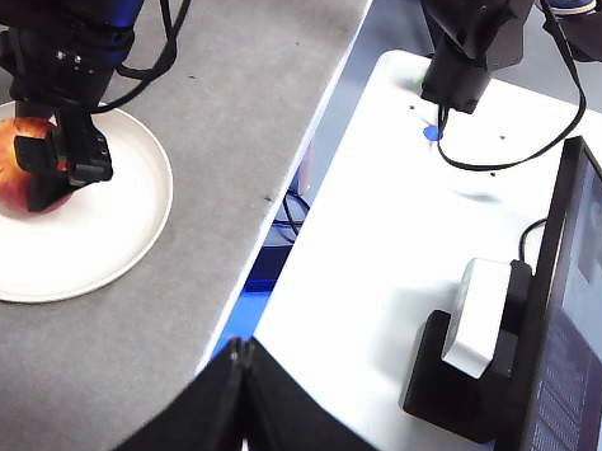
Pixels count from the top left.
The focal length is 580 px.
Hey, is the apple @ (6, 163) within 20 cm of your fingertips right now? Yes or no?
No.
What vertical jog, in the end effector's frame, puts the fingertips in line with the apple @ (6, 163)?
Down by 2.8 cm.
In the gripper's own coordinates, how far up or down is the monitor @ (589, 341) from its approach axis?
Down by 11.5 cm.
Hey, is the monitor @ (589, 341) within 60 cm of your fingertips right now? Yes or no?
Yes.
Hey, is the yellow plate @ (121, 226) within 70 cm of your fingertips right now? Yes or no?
Yes.
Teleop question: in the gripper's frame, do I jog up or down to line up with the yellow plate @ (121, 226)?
Down.
